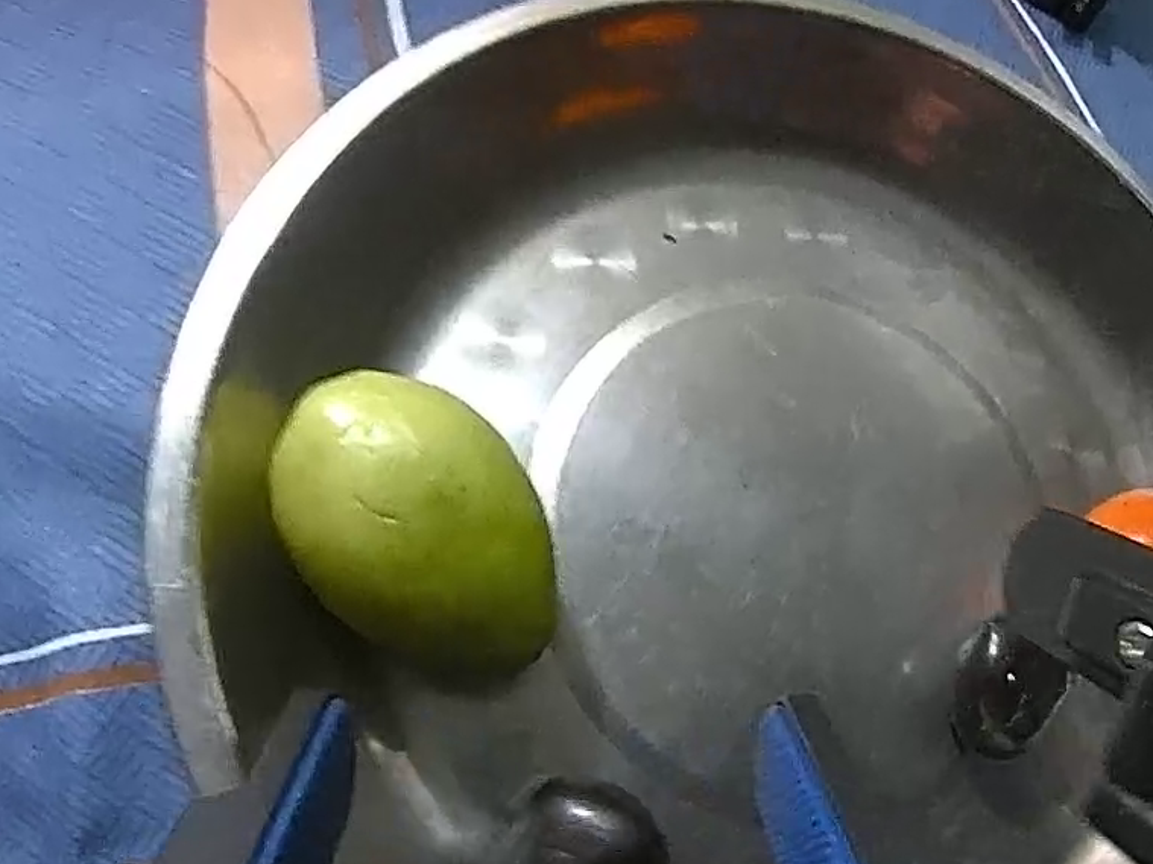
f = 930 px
If the green mango near (x=412, y=518) stays put, which way does the large steel bowl near (x=836, y=123) go to reach it, right or left? Left
Given a 8cm finger opening, is the green mango near (x=412, y=518) narrow enough? Answer yes or no. Yes
For the large steel bowl near (x=836, y=123) to reach the green mango near (x=412, y=518), which depth direction relative to the camera is needed: farther or closer? Closer
In screen terms, is the large steel bowl near (x=836, y=123) up or down from the green mango near (x=412, y=518)? Up
